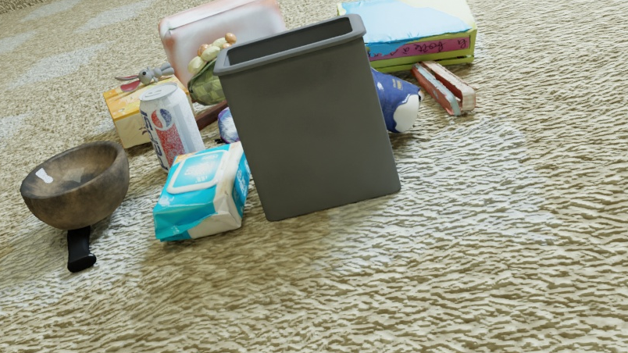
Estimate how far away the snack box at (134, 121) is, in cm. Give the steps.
Edge pixels: (110, 116), (184, 87)
True size ≈ 15.0 cm
Size in the image = √((184 - 110)² + (116 - 87)²) = 79 px
Focal length ≈ 720 px
Distance = focal length · true size / size in the image = 720 · 15.0 / 79 = 136.7 cm
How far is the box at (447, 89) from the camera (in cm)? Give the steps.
Edge pixels: (420, 62), (471, 111)
True size ≈ 11.0 cm
Size in the image = √((471 - 420)² + (111 - 62)²) = 71 px
Distance = focal length · true size / size in the image = 720 · 11.0 / 71 = 111.5 cm
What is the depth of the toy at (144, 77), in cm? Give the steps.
Edge pixels: (120, 87), (174, 70)
True size ≈ 10.8 cm
Size in the image = √((174 - 120)² + (87 - 70)²) = 57 px
Distance = focal length · true size / size in the image = 720 · 10.8 / 57 = 136.4 cm
